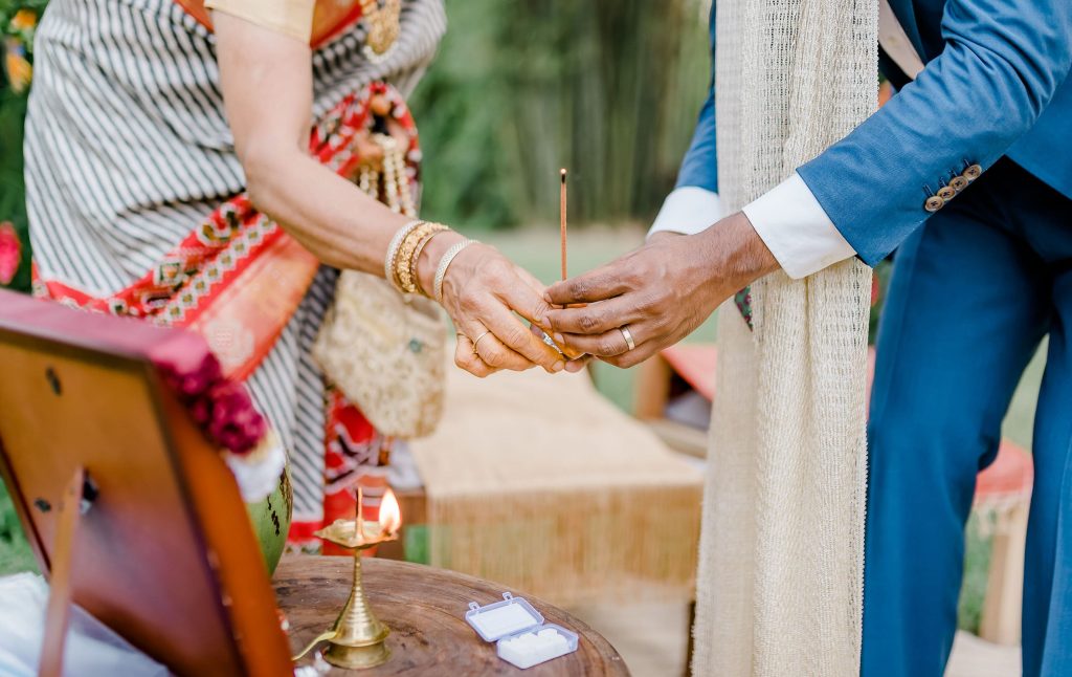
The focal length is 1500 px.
Is the gold bangle at (408, 255) bigger than the white plastic container, or the other way around?
The white plastic container is bigger in reality.
Width of the white plastic container please. No need to be exact.
My estimate is 5 cm.
How far away does the gold bangle at (408, 255) sit from the point where this was shot? No need to be exact.
142 cm.
